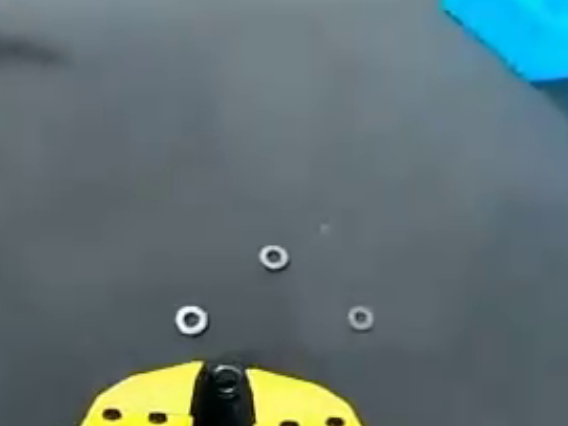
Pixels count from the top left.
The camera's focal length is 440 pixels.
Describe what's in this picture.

Three metal washers lie on a dark grey surface, with a yellow and black gripper part at the bottom edge and a bright blue object in the top right corner.

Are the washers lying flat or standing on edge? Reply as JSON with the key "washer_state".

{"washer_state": "lying flat"}

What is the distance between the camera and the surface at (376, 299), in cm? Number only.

15.2

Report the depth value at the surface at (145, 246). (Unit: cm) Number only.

15.1

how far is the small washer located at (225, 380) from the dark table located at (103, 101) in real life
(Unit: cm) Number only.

14.3

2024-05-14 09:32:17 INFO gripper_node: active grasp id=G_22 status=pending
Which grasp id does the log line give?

The grasp id in the log is G_22.

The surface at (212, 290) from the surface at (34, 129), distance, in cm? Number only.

11.4

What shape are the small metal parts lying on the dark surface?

They are flat rings with a round hole in the middle.

